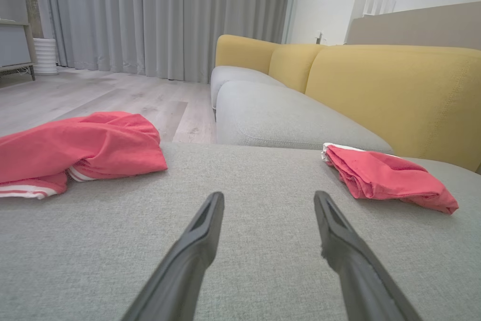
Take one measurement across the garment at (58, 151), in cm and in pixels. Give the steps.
Physical size ≈ 6.3 cm
Opposite edges: (52, 122), (66, 181)
Apparent size = √((66 − 52)² + (181 − 122)²) = 61 px
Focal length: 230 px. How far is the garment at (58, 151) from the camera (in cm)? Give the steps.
Depth = focal length × physical size ÷ apparent size = 230 × 6.3 ÷ 61 = 23.8 cm
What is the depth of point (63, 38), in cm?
278.1
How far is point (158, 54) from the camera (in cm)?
312.1
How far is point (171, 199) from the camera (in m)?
0.256
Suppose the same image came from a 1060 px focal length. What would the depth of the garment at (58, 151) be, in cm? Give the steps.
Depth = focal length × physical size ÷ apparent size = 1060 × 6.3 ÷ 61 = 109.5 cm
